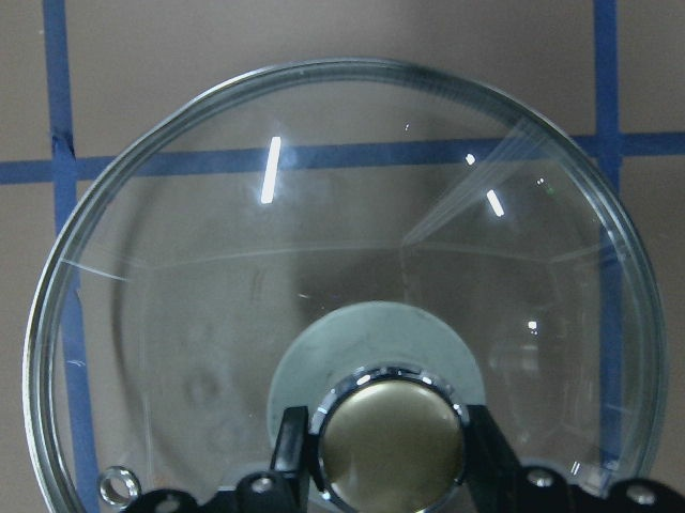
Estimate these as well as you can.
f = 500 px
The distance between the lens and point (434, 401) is 134mm.
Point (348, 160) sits 215mm from the camera.
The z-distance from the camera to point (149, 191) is 216mm.
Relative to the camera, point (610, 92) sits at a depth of 213mm.
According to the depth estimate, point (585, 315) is 219mm from the camera.
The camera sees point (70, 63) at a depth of 214mm.
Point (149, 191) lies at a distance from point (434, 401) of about 152mm.
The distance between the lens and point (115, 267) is 219mm.
